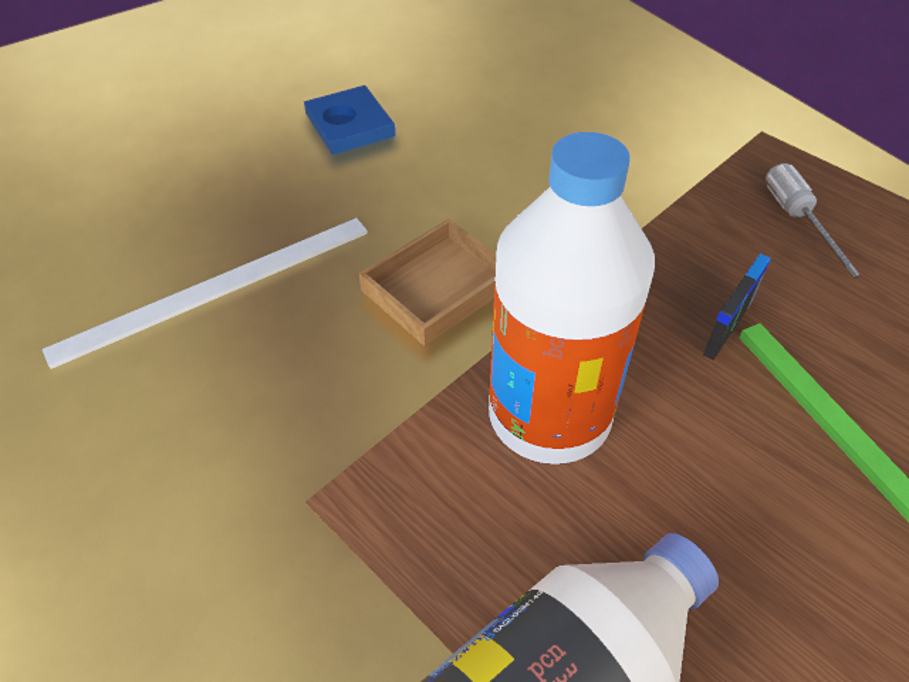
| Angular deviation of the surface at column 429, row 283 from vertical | 90° |
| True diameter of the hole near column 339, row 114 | 0.026 metres |
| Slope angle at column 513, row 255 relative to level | 58° |
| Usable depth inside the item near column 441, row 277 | 0.013 metres |
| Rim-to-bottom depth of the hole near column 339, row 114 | 0.009 metres |
